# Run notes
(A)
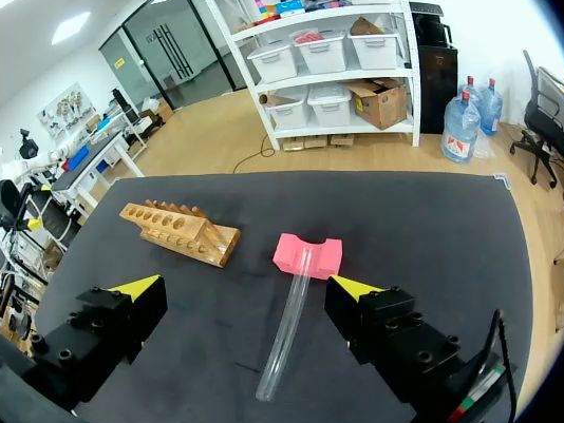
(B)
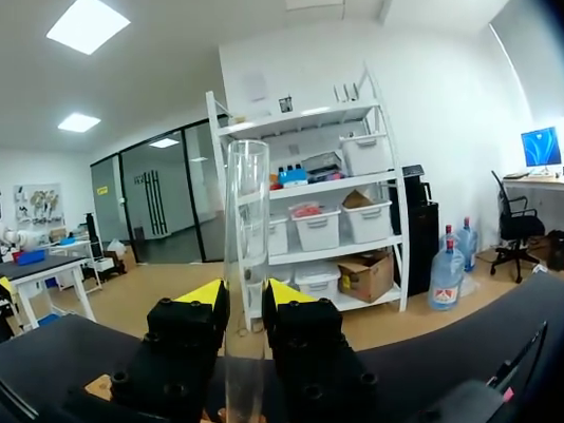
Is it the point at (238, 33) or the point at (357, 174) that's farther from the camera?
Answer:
point at (238, 33)
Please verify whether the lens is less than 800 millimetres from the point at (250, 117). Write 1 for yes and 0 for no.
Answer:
0
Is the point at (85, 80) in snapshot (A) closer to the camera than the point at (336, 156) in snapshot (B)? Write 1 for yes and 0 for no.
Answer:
0
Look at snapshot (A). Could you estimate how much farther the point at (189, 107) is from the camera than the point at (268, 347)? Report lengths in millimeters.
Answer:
3289
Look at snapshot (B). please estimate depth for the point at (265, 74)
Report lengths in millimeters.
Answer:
1740
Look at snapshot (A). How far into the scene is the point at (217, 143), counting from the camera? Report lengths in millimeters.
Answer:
2258
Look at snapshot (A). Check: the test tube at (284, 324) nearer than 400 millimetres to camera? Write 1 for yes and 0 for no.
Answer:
1
